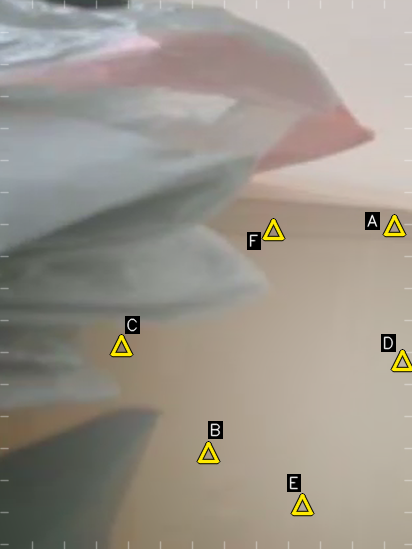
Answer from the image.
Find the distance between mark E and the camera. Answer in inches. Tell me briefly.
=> Looks like 10.5 inches.
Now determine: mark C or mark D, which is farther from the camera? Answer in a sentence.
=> It's mark D.
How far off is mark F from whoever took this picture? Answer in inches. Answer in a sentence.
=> It's 8.6 inches away.
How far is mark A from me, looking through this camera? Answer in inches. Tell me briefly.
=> 9.9 inches, roughly.
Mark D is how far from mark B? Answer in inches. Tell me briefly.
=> Approximately 3.1 inches.
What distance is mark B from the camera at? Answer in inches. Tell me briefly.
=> Roughly 9.2 inches from the viewpoint.
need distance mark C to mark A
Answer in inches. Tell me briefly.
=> Just about 3.8 inches.
